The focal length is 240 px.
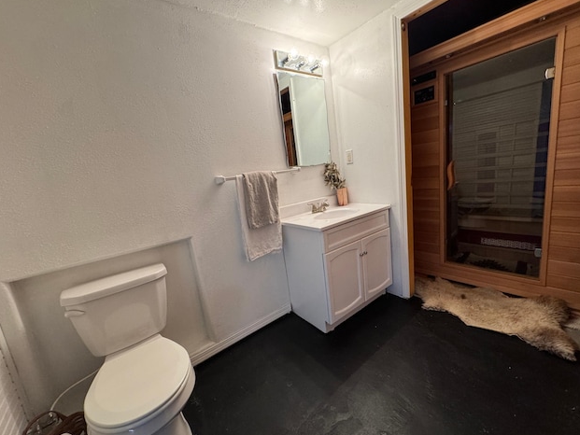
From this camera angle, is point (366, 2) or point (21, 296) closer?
point (21, 296)

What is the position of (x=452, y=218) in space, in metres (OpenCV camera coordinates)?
(1.48, 0.01, 2.20)

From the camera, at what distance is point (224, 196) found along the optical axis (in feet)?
5.41

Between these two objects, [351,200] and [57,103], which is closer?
[57,103]

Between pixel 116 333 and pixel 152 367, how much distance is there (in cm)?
30

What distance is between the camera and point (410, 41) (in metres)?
2.14

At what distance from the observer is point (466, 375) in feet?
4.24

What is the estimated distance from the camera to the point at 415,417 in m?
1.12

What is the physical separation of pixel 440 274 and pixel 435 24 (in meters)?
2.17

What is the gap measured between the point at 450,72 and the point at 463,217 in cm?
122

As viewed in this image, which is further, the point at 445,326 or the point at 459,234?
the point at 459,234

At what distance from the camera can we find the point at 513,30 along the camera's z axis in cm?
155

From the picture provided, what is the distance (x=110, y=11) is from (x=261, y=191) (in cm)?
121

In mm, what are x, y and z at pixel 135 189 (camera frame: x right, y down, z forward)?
(-851, -153, 1355)

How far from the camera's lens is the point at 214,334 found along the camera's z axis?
1.68 m

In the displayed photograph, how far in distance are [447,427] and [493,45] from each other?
7.70ft

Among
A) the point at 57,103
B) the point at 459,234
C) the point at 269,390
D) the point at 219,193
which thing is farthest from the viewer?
the point at 459,234

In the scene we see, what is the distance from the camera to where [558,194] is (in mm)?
1583

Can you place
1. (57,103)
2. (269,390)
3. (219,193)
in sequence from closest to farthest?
(57,103) → (269,390) → (219,193)

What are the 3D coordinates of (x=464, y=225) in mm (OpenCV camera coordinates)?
(1576, 71, 2170)

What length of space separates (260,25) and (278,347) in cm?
226

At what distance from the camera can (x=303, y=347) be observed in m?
1.66

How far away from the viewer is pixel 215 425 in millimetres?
1216
